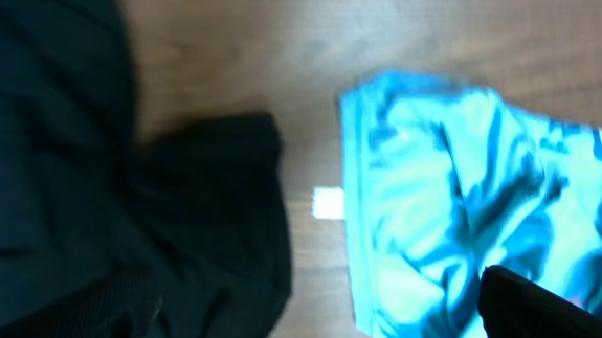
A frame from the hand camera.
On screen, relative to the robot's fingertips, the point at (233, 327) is lower.
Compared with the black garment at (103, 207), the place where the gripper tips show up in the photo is lower.
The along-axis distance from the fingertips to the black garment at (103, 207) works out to 13.2 cm.
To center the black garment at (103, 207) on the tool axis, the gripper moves 15.6 cm left and 6.9 cm down.
